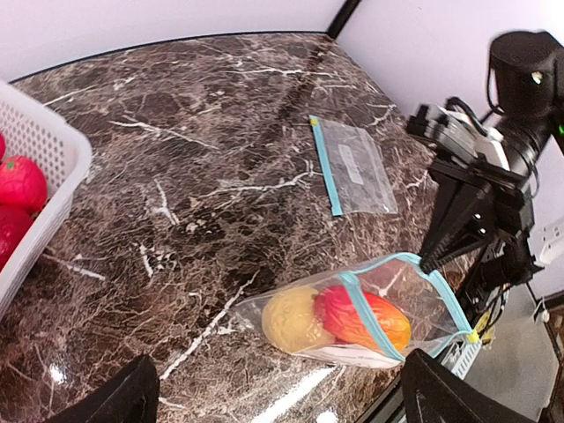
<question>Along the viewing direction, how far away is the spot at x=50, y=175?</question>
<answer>Along the camera's viewing axis, the spot at x=50, y=175 is 28.7 centimeters out.</answer>
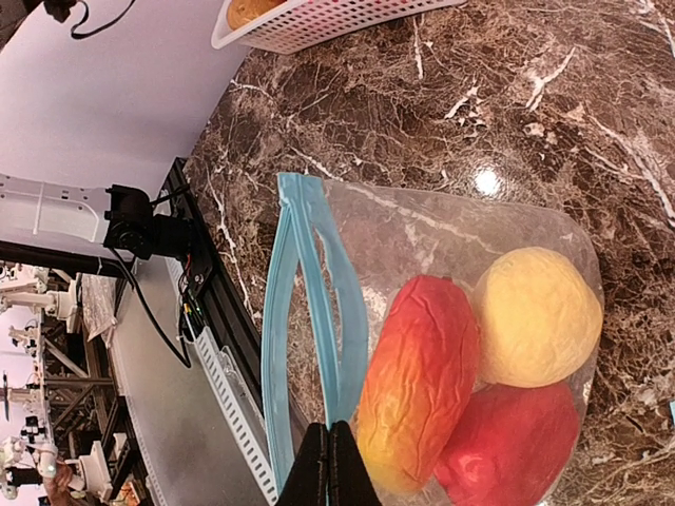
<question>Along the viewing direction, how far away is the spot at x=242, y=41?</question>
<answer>Along the camera's viewing axis, the spot at x=242, y=41 is 39.4 centimeters out.</answer>
